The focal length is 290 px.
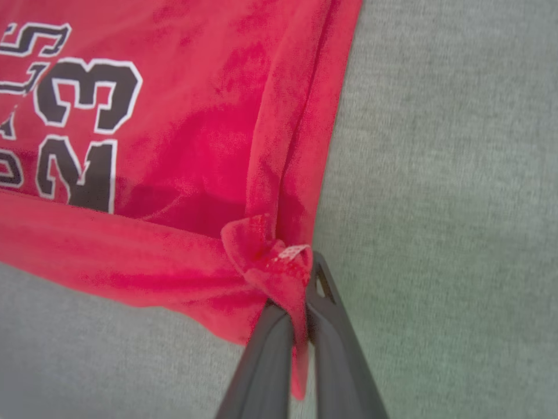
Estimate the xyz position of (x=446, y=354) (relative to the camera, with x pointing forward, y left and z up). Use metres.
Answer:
(0.125, -0.077, -0.067)

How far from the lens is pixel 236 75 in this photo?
0.148 m

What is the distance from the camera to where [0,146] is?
0.652 feet

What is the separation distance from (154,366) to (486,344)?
0.586ft

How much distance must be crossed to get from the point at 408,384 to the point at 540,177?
11.5cm

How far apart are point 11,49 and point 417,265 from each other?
299 millimetres

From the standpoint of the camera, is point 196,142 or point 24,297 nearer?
point 196,142

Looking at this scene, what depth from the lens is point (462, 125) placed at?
0.431 ft

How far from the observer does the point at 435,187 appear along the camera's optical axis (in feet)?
0.429

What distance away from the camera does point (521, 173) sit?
4.83 inches

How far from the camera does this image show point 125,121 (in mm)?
165

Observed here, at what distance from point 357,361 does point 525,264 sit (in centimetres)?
11.3

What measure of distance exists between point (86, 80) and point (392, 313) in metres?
0.217

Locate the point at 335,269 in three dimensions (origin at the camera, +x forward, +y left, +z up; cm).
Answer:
(13.9, -2.8, -3.0)

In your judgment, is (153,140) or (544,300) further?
(153,140)

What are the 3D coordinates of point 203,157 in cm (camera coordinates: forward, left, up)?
(15.2, 3.9, 2.7)

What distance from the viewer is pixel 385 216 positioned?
13.5 cm

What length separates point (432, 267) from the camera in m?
0.128

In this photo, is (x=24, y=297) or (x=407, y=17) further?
(x=24, y=297)

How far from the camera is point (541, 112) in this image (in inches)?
4.86

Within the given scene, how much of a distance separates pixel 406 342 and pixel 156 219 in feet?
0.464
